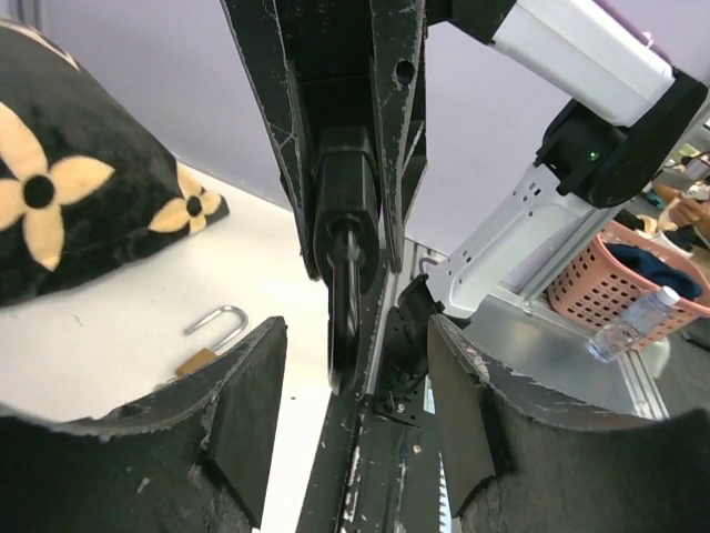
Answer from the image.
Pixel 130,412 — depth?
0.071 m

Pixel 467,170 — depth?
0.772 m

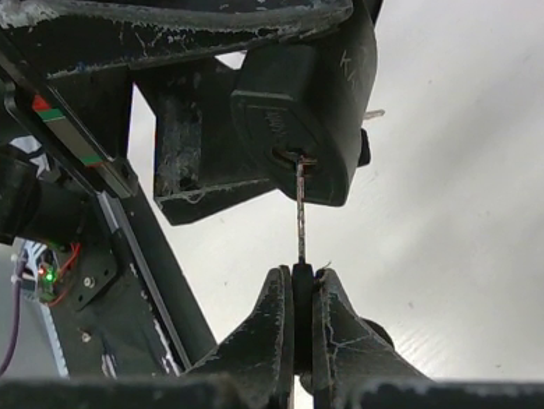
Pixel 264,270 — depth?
0.449 m

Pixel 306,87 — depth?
0.131 m

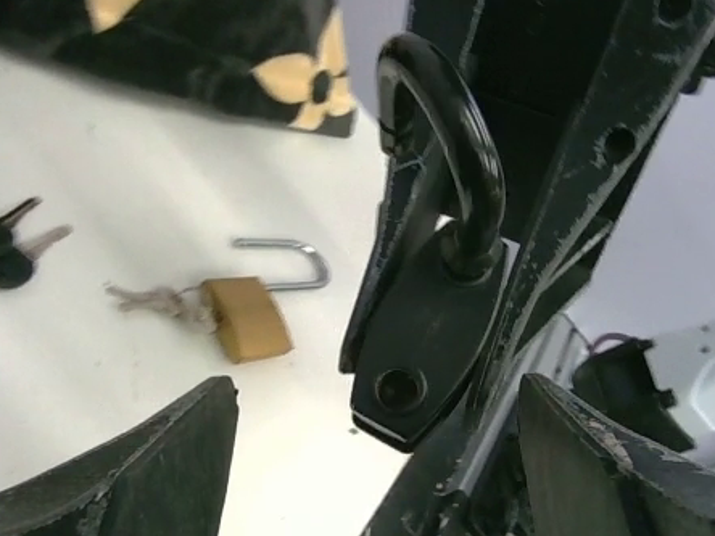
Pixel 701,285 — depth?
0.693 m

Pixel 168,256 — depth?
0.402 m

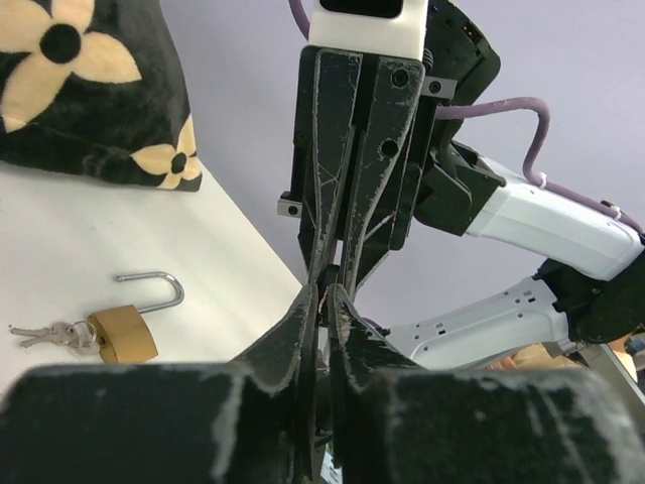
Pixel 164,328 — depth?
0.414 m

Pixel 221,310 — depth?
0.507 m

